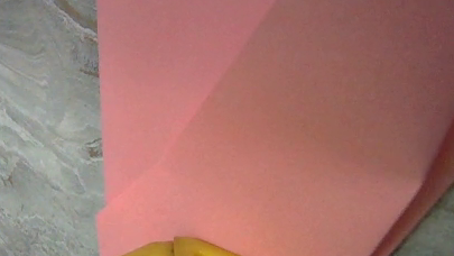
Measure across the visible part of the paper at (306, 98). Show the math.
Actual span ≈ 3.7 cm
Edge pixels: (238, 34), (425, 209)
Span in pixels = sqrt((425 - 238)^2 + (209 - 34)^2) = 256 px
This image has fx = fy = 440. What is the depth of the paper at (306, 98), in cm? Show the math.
Distance = focal length * actual span / span in pixels = 440 * 3.7 / 256 = 6.4 cm
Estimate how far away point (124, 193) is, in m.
0.107
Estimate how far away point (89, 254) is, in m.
0.131
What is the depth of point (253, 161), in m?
0.075
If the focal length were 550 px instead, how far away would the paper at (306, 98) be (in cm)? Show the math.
Distance = focal length * actual span / span in pixels = 550 * 3.7 / 256 = 7.9 cm
